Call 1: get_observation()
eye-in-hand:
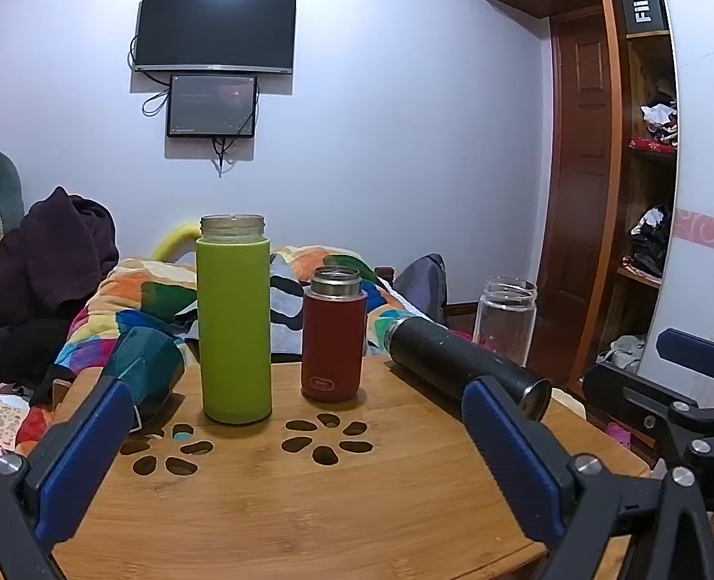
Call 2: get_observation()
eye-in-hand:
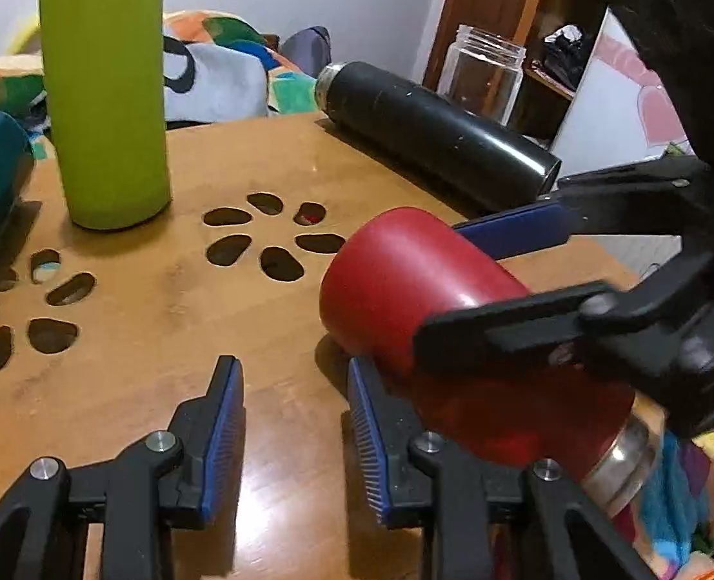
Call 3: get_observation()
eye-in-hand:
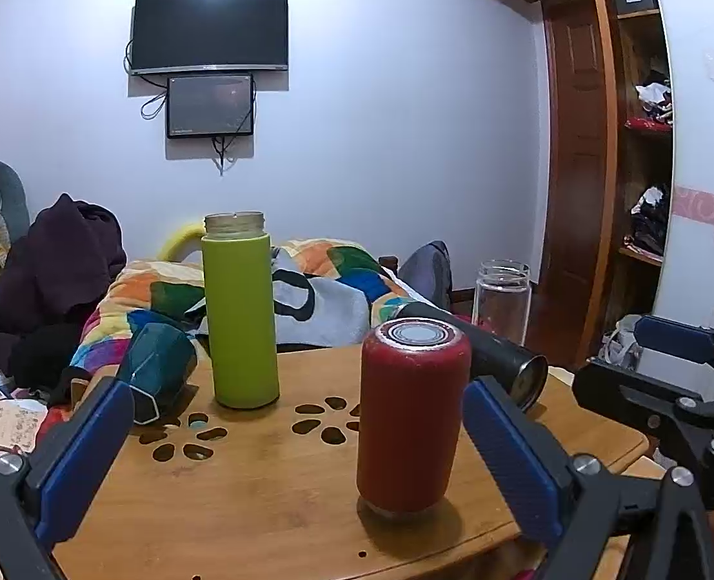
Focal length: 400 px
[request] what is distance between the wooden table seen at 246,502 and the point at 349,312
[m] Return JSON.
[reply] {"value_m": 0.49}
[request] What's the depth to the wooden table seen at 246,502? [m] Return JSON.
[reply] {"value_m": 0.24}
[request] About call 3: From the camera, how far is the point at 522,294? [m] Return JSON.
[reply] {"value_m": 0.42}
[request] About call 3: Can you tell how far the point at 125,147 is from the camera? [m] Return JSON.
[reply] {"value_m": 1.54}
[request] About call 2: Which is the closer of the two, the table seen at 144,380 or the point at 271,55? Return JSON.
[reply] {"value": "table seen at 144,380"}
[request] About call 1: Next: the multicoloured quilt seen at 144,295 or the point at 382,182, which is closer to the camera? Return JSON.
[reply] {"value": "multicoloured quilt seen at 144,295"}
